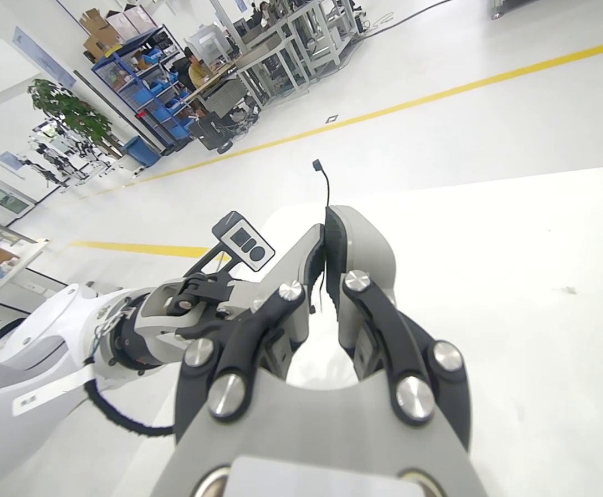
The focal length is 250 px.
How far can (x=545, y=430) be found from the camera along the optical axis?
0.673 feet

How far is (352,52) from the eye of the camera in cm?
324.9

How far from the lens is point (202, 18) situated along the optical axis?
3893 mm

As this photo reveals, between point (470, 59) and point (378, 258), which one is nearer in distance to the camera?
point (378, 258)

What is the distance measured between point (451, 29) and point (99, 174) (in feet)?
22.272

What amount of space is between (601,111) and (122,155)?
6532 millimetres

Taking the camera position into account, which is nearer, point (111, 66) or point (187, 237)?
point (187, 237)

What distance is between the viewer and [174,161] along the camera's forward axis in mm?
4371

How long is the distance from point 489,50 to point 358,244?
2.662m

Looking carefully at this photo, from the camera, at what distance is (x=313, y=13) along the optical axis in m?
2.860

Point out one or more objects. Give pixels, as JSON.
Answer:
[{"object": "thin black zip tie", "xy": [317, 166]}]

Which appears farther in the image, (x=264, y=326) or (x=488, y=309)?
(x=488, y=309)

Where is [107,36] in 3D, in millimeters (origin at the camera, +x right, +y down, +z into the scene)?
(-2982, -3295, 3739)

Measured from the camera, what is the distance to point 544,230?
0.914 feet

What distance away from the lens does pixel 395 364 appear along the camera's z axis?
66 mm

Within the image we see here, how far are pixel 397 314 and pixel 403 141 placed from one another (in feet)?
6.087

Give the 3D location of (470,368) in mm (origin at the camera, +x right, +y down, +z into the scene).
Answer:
(175, 121, 253)

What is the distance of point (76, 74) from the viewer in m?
4.029
